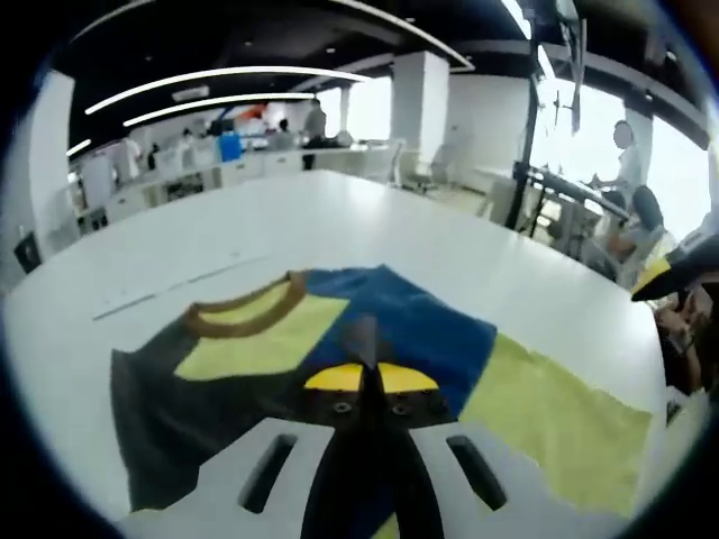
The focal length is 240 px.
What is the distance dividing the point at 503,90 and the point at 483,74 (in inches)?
21.20

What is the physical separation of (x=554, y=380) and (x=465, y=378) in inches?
3.66

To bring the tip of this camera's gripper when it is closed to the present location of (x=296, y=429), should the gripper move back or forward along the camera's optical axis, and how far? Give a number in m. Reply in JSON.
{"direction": "back", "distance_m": 0.067}

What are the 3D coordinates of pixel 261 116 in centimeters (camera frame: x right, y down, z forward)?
(-276.8, -380.2, 485.2)

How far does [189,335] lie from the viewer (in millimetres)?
168

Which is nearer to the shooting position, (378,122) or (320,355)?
(320,355)

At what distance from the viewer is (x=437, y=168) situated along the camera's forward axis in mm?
3068

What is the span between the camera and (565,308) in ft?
0.746

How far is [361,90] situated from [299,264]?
585.3 centimetres

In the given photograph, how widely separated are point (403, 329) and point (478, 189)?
4.708 meters

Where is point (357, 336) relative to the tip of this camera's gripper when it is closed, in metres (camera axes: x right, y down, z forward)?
(-0.004, -0.005, 0.019)

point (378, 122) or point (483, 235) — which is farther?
point (378, 122)

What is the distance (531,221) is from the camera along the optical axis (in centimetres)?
144.9

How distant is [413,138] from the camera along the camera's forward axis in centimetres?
373.4

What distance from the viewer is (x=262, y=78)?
396.2 centimetres

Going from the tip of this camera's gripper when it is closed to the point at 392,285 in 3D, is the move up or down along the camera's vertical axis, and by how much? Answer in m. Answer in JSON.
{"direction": "up", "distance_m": 0.027}

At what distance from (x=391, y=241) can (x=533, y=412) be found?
0.295m

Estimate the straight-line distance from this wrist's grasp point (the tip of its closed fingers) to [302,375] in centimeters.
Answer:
6.3

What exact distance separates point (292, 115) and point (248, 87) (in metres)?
1.512

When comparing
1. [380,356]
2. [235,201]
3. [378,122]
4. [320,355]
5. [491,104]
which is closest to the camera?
[380,356]

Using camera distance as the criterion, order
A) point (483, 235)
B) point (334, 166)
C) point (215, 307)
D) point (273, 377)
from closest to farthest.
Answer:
point (273, 377)
point (215, 307)
point (483, 235)
point (334, 166)

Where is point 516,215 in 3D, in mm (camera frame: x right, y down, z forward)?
(470, -155, 645)

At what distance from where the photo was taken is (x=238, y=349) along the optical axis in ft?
0.548

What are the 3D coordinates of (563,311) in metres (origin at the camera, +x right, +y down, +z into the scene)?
(0.245, 0.060, 0.221)

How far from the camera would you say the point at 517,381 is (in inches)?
5.87

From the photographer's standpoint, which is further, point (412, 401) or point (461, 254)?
point (461, 254)

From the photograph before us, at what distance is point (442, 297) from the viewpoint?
0.248m
